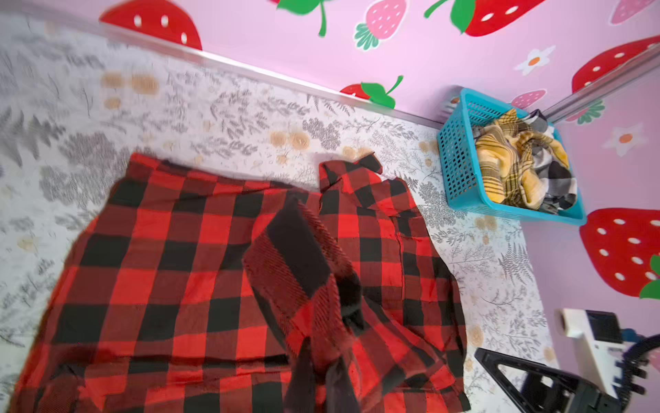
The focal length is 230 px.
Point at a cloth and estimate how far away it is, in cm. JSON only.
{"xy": [523, 159], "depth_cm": 49.1}
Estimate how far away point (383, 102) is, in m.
0.549
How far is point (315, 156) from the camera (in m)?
0.443
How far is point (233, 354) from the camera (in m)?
0.308
